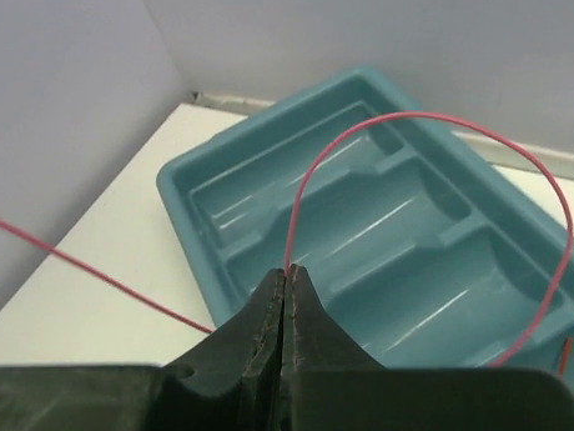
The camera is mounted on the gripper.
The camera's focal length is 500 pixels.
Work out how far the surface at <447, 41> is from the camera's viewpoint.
Somewhere near 53 centimetres.
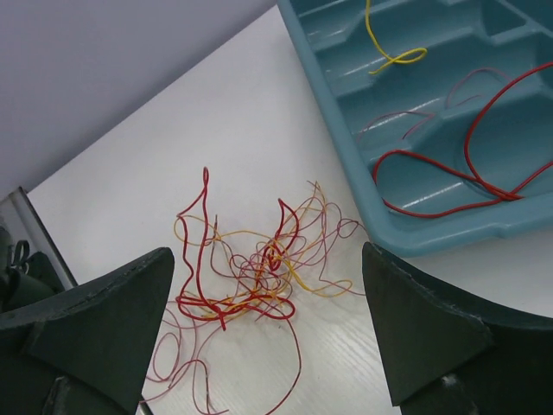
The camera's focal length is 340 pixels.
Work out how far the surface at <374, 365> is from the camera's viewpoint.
Somewhere near 28 centimetres.
